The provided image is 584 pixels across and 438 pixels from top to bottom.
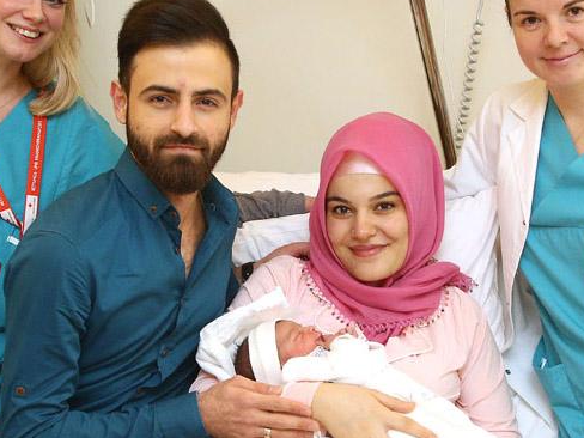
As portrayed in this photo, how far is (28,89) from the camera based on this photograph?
82.9 inches

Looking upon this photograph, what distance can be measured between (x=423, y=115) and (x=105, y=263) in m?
1.49

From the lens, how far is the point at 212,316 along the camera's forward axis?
1834mm

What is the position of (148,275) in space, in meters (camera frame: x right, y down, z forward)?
(-0.25, 0.10, 1.71)

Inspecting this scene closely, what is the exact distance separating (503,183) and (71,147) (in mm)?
895

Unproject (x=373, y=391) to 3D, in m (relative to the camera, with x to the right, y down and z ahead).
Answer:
(0.14, 0.31, 1.73)

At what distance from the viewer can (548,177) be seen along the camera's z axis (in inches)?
76.2

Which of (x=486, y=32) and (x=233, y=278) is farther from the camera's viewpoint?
(x=486, y=32)

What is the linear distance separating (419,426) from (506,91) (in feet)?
2.70

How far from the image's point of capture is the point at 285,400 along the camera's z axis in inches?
65.7

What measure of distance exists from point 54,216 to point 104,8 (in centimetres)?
135

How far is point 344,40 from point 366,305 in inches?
47.3

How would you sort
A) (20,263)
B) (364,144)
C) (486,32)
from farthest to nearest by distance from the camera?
(486,32) > (364,144) > (20,263)

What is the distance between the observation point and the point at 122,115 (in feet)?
5.89

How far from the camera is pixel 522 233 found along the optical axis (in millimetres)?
1932

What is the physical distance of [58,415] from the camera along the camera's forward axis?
1.63 meters

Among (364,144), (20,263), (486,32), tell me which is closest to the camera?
(20,263)

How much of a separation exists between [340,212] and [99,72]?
1.22m

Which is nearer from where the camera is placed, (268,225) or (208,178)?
(208,178)

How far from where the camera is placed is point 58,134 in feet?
6.74

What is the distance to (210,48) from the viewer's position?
5.72 ft

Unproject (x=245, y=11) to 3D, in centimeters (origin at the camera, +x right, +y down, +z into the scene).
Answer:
(-13, -61, 289)

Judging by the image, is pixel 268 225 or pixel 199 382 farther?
pixel 268 225
